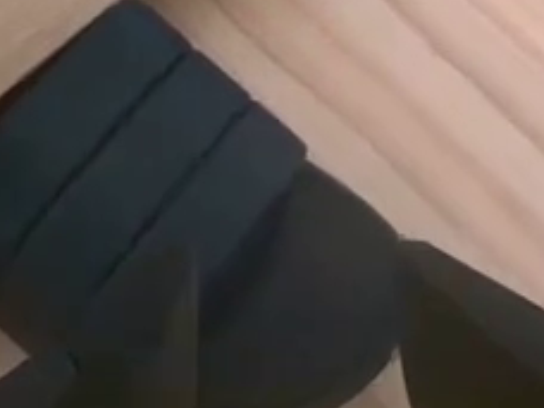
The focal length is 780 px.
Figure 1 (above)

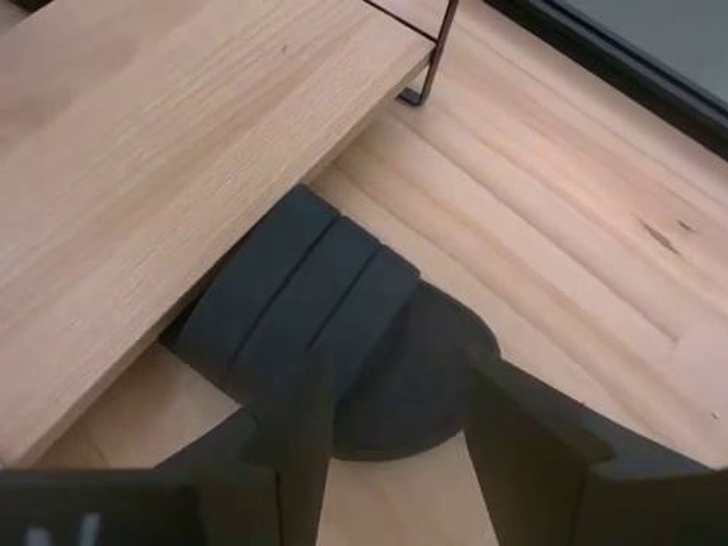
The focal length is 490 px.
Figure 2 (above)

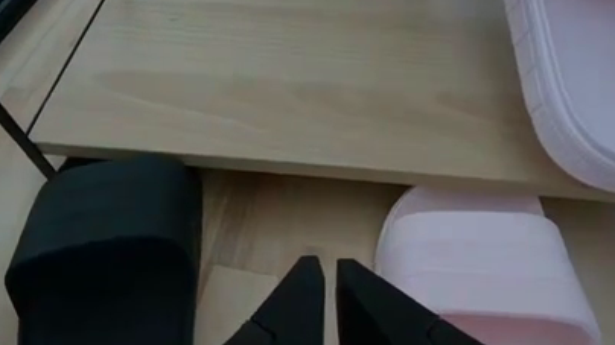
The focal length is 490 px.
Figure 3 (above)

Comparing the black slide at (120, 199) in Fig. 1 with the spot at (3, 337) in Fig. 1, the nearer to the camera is the black slide at (120, 199) in Fig. 1.
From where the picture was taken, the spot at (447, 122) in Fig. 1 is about two hundred ninety-eight millimetres away.
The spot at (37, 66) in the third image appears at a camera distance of four hundred twenty-nine millimetres.
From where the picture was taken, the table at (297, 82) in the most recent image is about three hundred forty-two millimetres away.
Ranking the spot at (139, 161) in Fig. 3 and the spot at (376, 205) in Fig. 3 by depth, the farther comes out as the spot at (376, 205) in Fig. 3.
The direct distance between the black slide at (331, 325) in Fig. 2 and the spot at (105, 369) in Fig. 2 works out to ninety-five millimetres.
